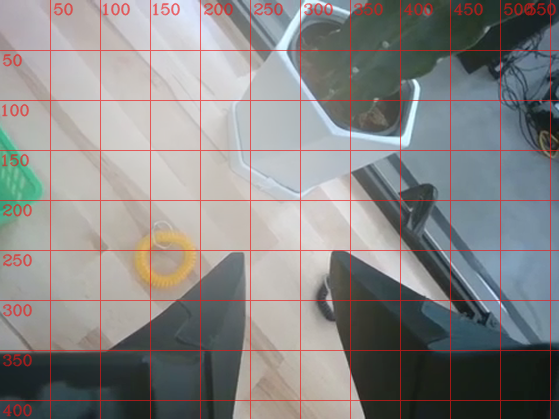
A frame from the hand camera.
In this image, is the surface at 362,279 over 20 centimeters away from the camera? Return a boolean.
false
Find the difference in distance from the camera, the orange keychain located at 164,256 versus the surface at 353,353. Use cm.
23.5 centimeters
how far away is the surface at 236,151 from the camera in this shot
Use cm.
36.9 centimeters
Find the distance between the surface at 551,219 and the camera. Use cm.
240.4 centimeters
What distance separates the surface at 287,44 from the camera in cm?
27.8 centimeters
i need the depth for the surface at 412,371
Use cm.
6.5 centimeters
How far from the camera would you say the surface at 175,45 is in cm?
39.6 centimeters
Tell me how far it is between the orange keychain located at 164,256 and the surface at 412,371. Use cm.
28.7 centimeters
